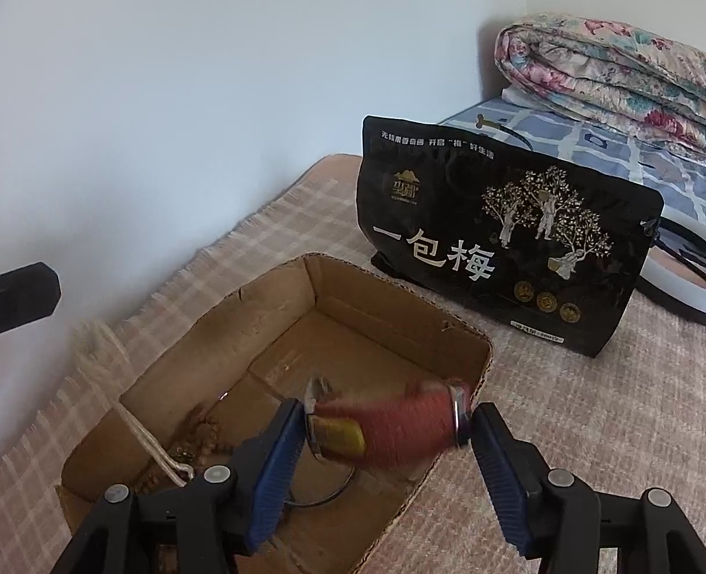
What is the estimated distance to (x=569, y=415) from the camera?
0.680ft

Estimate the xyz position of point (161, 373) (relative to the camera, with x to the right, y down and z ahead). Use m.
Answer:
(-0.131, 0.056, 0.214)

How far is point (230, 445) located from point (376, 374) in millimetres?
117

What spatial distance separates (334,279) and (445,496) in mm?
172

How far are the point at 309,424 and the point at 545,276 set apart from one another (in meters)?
0.203

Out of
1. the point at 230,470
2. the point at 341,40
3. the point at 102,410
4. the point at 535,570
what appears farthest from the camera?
the point at 341,40

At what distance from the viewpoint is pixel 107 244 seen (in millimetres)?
316

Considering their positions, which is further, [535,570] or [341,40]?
[341,40]

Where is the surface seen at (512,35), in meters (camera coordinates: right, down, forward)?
(0.394, -0.672, 0.700)

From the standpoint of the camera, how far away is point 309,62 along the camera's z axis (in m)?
0.435

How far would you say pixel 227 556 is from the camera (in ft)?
0.170

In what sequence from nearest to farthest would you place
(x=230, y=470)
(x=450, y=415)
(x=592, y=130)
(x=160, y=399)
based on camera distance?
1. (x=230, y=470)
2. (x=450, y=415)
3. (x=160, y=399)
4. (x=592, y=130)

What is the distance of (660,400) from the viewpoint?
0.193m

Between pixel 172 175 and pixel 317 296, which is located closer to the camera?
pixel 317 296

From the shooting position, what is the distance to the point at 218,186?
0.410 meters

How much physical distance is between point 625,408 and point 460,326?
15.2cm

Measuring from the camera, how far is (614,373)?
222 mm

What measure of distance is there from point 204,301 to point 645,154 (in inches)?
36.45

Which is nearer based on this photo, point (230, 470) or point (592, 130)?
point (230, 470)

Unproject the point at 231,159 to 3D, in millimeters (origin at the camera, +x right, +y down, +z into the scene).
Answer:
(-152, -159, 410)

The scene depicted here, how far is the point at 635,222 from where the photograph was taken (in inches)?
6.64

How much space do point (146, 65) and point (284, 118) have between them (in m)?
0.213

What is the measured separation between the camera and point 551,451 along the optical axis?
0.191 m
